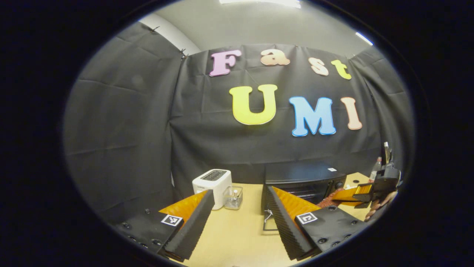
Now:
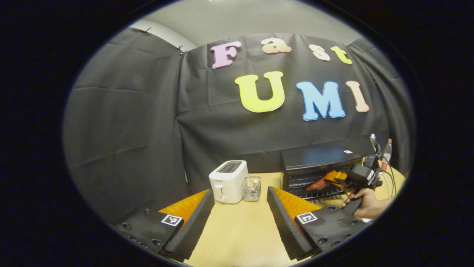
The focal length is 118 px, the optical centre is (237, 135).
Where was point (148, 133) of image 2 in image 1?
[140, 134]
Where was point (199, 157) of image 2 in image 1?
[187, 163]
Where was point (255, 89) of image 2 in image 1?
[248, 101]
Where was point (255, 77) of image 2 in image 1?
[250, 89]
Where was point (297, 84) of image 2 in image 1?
[290, 99]
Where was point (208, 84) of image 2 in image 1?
[203, 91]
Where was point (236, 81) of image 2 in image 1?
[230, 91]
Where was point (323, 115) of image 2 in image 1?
[313, 132]
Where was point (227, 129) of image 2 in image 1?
[216, 138]
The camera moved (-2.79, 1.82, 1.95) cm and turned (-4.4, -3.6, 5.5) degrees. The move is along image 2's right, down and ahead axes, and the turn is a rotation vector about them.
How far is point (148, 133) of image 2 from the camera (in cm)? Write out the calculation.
Match in image 1: (140, 134)
Lens distortion: too large to triangulate
Depth by eye ≈ 57.3 cm
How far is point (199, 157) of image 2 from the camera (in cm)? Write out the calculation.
Match in image 1: (187, 163)
Lens distortion: too large to triangulate
Depth by eye ≈ 89.1 cm
